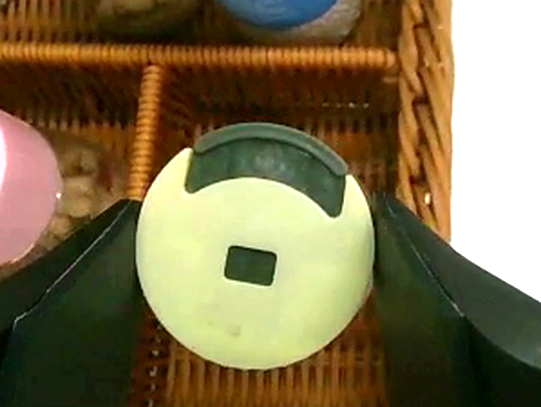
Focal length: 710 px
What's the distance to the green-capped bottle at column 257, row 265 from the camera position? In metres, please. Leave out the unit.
0.124
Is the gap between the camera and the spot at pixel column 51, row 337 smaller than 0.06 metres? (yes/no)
No.
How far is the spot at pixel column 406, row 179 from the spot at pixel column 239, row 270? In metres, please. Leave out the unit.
0.117
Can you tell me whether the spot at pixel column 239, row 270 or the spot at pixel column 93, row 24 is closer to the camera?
spot at pixel column 239, row 270
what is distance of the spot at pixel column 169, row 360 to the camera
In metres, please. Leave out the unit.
0.282
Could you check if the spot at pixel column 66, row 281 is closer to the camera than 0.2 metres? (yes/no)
Yes.
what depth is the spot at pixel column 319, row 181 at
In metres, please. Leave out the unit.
0.125
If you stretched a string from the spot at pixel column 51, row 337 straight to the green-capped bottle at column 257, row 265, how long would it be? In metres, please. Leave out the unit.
0.045
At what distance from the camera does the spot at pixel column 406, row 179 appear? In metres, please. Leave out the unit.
0.230
